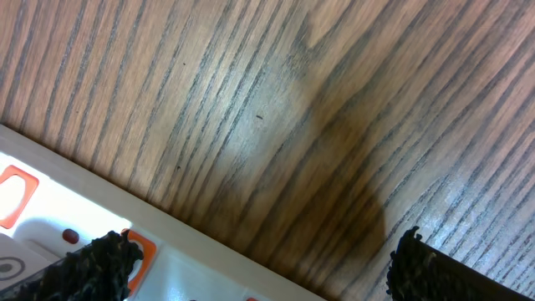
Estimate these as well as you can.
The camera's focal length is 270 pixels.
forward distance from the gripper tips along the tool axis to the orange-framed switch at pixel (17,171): 2.3 centimetres
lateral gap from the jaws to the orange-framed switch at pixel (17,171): left by 10.1 centimetres
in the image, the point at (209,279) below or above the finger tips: below
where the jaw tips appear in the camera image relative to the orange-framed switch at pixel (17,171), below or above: below
